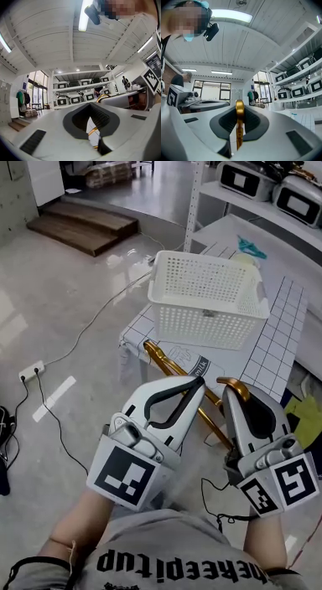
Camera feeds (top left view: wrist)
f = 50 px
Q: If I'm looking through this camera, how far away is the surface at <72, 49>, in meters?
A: 1.427 meters
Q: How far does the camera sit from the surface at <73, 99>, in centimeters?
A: 114.8 centimeters
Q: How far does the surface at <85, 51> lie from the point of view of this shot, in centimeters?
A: 173.9 centimeters
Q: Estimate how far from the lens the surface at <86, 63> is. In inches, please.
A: 82.1 inches
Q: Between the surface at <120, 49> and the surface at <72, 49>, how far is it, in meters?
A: 2.203 meters
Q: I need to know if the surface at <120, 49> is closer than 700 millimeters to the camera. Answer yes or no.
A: No
